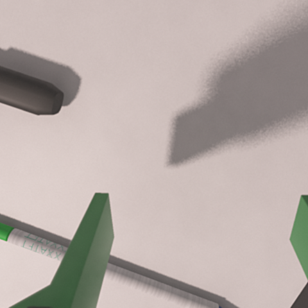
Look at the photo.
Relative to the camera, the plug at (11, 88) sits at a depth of thirteen centimetres.
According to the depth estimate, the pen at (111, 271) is sixteen centimetres from the camera.
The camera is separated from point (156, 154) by fourteen centimetres.
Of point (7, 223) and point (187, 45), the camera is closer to point (187, 45).
